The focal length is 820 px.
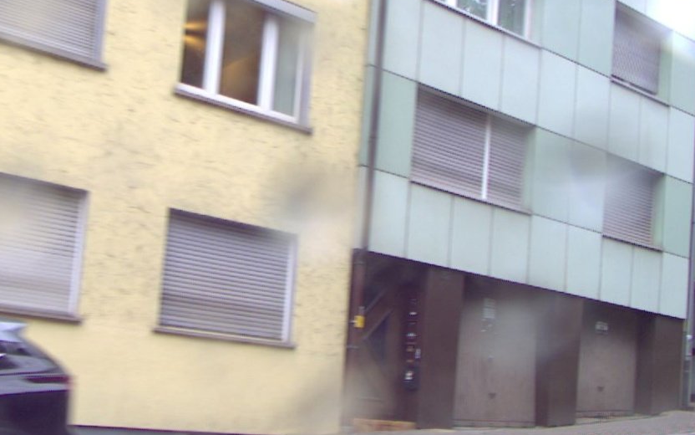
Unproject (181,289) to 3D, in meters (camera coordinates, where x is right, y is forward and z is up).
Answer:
(-1.98, 9.71, -0.81)

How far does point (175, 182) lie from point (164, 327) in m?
1.65

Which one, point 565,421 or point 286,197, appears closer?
point 286,197

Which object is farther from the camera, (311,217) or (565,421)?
(565,421)

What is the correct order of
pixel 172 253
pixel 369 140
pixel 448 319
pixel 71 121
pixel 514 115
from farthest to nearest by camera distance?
pixel 514 115, pixel 448 319, pixel 369 140, pixel 172 253, pixel 71 121

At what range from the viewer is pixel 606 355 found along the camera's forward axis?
1591cm

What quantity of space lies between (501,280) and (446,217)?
6.36ft

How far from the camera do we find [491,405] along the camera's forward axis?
531 inches

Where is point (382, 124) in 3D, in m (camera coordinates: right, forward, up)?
(0.42, 11.88, 1.22)

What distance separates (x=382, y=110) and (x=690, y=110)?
8060 mm

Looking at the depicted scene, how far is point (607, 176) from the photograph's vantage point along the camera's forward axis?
15.9 metres

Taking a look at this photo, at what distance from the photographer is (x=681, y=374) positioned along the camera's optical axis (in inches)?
660

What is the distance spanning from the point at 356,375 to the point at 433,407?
131cm

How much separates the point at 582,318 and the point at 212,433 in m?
8.10

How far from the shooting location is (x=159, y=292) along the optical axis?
378 inches

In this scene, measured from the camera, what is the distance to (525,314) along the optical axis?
14.3 m

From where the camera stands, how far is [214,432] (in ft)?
31.4

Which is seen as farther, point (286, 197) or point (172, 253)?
point (286, 197)

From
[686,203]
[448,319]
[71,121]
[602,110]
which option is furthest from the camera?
[686,203]

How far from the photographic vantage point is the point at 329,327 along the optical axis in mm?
11120

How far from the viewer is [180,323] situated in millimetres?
9520

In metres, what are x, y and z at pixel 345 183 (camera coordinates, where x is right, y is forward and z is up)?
(-0.06, 11.48, 0.43)

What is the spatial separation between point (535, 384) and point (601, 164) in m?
4.11
